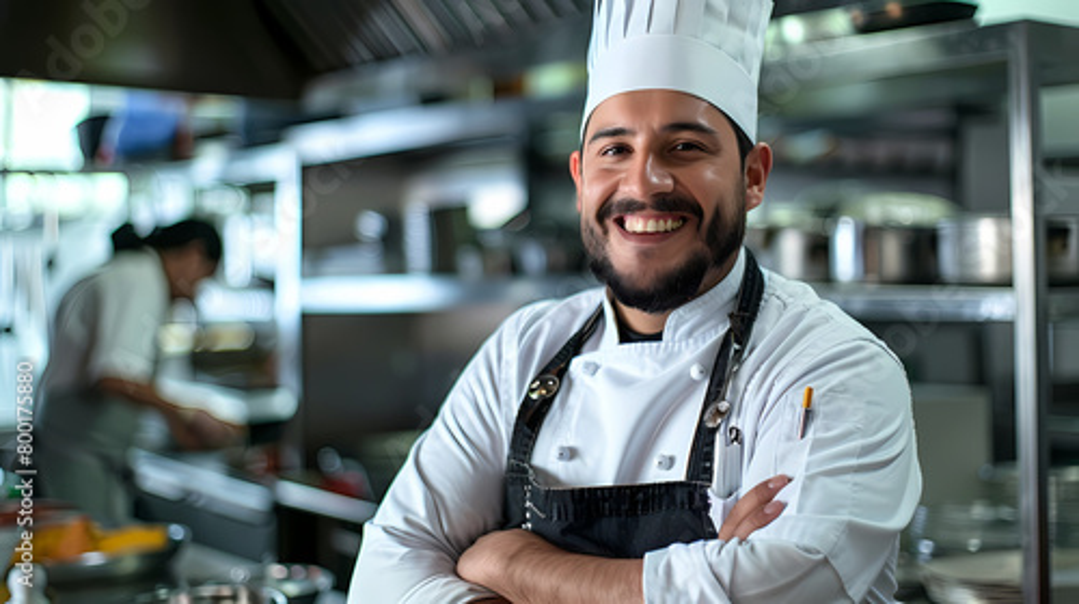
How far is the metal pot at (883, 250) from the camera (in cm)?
251.6
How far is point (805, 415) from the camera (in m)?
1.61
